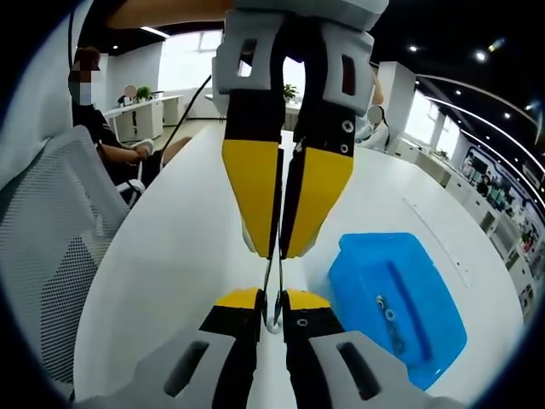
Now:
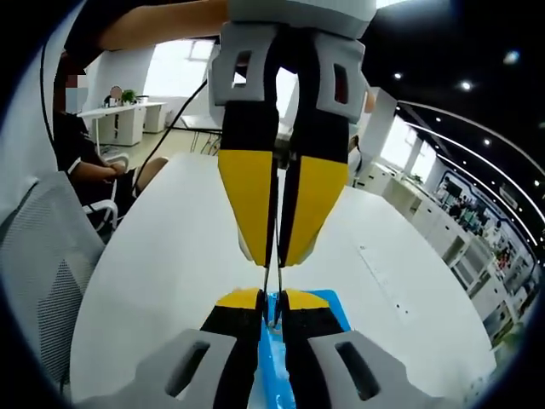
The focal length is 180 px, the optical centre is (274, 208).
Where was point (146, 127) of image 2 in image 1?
[166, 121]
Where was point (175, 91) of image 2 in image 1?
[189, 83]
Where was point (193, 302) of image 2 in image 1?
[249, 262]
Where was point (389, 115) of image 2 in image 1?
[410, 89]
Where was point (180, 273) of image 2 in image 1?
[227, 230]
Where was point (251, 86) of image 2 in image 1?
moved
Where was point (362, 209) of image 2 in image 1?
[403, 173]
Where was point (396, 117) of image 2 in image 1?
[416, 91]
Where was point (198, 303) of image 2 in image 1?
[256, 264]
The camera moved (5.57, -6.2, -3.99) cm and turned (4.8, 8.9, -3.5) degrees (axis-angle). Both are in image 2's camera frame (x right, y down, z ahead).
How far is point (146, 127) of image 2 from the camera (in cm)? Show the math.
Match in image 1: (166, 121)
Lens distortion: too large to triangulate
Depth by eye ≈ 301.3 cm
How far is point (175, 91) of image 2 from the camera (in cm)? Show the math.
Match in image 1: (189, 83)
Lens distortion: too large to triangulate
Depth by eye ≈ 322.8 cm
